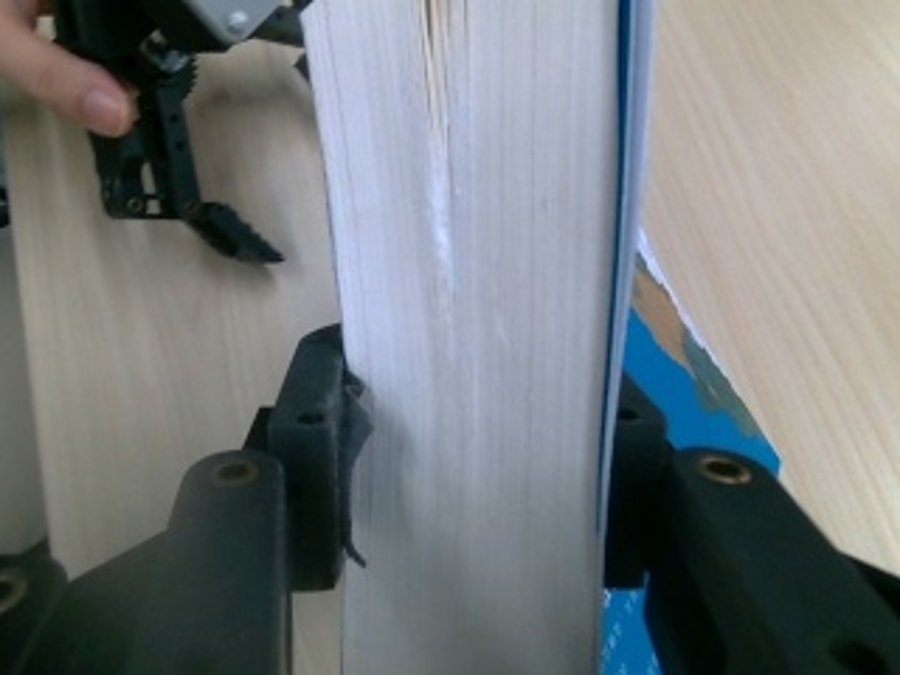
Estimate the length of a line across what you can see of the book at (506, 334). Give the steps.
True span ≈ 3.8 cm
Edge pixels: (347, 344), (622, 327)
Apparent span = √((622 − 347)² + (344 − 327)²) = 276 px
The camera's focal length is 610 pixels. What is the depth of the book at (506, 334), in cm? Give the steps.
Distance = focal length × true span / apparent span = 610 × 3.8 / 276 = 8.4 cm
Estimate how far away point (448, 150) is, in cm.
8.0
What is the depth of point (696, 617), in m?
0.063
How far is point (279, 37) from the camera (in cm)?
26.3
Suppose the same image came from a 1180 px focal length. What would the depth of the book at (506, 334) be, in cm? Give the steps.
Distance = focal length × true span / apparent span = 1180 × 3.8 / 276 = 16.2 cm
